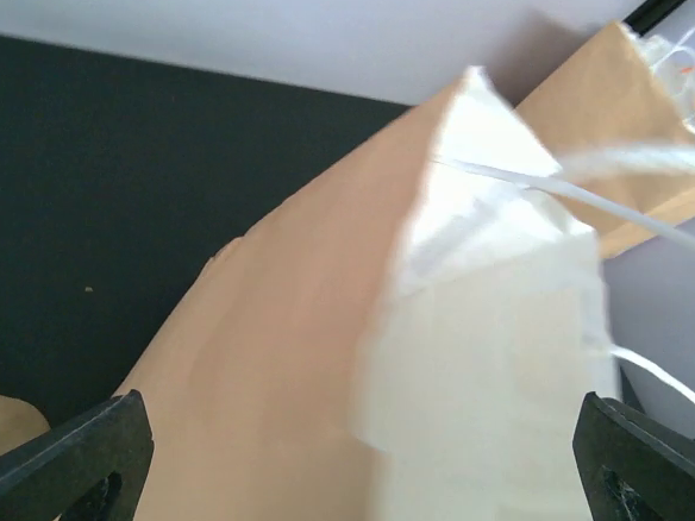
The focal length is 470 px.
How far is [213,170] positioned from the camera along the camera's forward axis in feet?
1.524

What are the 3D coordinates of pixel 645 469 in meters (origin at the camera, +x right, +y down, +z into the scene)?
(0.047, 0.033, 0.071)

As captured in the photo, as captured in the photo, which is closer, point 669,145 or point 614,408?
point 614,408

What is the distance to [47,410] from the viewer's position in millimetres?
308

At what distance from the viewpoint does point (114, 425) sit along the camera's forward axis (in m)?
0.084

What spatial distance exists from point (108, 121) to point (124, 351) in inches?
8.50

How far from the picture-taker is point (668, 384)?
2.218ft

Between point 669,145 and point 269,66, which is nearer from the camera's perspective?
point 669,145

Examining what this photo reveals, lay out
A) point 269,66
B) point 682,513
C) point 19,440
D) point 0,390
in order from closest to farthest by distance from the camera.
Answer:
1. point 682,513
2. point 19,440
3. point 0,390
4. point 269,66

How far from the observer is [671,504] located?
6.5 centimetres

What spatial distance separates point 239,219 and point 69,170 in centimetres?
14.6

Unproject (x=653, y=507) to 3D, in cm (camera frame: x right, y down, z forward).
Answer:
(4.7, 3.8, 7.0)

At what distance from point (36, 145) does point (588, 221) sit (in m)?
0.562

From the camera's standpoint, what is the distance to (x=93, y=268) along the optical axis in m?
0.364

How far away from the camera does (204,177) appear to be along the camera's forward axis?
45.4 centimetres

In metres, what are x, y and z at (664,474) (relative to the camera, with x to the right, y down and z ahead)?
(0.047, 0.031, 0.066)

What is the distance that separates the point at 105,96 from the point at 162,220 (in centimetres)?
13.6

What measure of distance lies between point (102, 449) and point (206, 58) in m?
0.507

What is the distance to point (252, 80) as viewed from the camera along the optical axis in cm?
55.2

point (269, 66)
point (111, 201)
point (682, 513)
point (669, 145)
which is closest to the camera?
point (682, 513)

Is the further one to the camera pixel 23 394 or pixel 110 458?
pixel 23 394

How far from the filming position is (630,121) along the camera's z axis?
49.8 centimetres

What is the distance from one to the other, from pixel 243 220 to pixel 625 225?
1.351 ft
